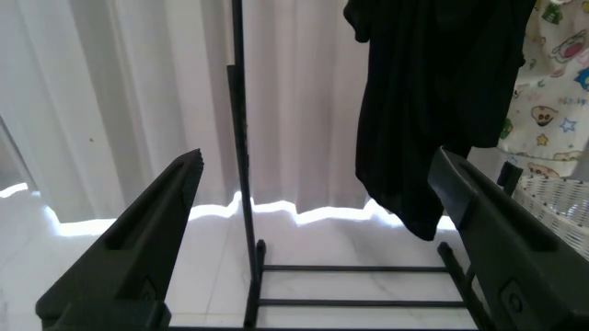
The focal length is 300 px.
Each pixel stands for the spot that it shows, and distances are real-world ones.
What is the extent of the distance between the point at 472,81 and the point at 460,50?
0.104 metres

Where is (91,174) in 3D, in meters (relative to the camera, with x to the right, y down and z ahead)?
(-0.808, 0.032, 1.179)

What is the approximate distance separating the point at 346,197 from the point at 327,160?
23.0 cm

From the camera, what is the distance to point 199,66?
3.337 ft

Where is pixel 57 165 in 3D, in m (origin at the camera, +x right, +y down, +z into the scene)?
(-0.913, -0.005, 1.136)

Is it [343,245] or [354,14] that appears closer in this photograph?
[354,14]

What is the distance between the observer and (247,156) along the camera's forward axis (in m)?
0.670

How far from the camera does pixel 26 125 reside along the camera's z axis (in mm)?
1061

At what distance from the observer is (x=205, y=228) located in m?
1.205

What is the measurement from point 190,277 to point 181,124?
54.9cm

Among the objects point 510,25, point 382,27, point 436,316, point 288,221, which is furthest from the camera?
point 288,221

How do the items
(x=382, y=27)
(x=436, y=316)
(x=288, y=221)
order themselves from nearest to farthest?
1. (x=382, y=27)
2. (x=436, y=316)
3. (x=288, y=221)

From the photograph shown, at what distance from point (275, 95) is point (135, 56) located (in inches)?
19.36

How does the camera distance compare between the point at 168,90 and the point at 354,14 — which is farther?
the point at 168,90

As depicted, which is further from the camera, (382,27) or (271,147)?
(271,147)

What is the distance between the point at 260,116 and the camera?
1147mm

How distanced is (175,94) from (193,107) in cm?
7.6

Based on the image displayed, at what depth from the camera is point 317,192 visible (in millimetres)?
1291

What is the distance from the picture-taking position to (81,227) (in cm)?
117.6

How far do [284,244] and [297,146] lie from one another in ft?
1.270

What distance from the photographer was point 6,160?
1.350 meters

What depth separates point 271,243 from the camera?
45.35 inches

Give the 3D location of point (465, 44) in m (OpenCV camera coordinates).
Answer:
(0.311, -0.222, 0.539)
